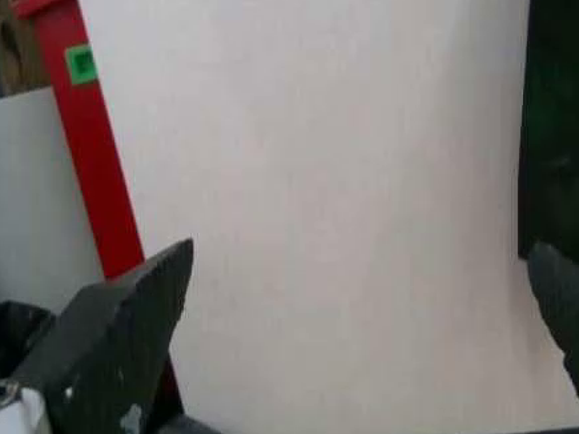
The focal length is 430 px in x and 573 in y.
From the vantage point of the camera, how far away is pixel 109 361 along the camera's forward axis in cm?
8.8

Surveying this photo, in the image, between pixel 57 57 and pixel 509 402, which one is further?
pixel 57 57

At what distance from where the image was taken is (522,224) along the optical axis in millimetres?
428

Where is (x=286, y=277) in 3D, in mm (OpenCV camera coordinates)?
(0, 59, 553)

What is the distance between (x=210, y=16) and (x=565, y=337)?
0.466 meters

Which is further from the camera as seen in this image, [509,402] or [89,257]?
[89,257]

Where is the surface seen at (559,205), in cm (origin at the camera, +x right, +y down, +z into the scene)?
(27.2, -0.9, 41.1)

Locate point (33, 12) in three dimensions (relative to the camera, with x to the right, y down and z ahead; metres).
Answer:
(-0.372, -0.223, 0.684)

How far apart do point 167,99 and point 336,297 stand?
272 mm

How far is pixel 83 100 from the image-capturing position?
70.0cm

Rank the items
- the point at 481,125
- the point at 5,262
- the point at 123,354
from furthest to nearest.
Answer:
the point at 5,262 → the point at 481,125 → the point at 123,354

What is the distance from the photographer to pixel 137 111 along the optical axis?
542mm

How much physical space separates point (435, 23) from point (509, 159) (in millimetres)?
139

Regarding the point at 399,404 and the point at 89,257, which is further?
the point at 89,257

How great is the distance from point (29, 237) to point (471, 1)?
77.7cm

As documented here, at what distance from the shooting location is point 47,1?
2.216 feet

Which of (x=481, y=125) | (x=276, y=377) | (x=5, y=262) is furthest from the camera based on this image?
(x=5, y=262)

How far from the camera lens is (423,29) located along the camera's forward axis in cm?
46.0

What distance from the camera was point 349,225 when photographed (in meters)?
0.523

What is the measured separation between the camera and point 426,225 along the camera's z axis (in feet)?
1.655

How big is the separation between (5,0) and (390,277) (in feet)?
2.674

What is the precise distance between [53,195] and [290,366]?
50.6cm

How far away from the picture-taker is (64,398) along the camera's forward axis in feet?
0.251
